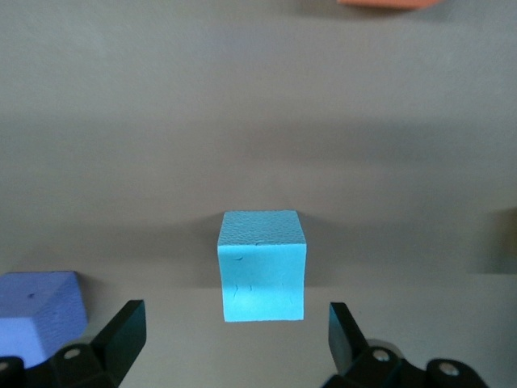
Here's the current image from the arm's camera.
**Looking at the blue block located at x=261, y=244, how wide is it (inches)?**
2.3 in

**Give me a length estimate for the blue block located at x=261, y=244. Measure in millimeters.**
83 mm

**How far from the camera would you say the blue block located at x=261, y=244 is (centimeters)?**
20.7 cm

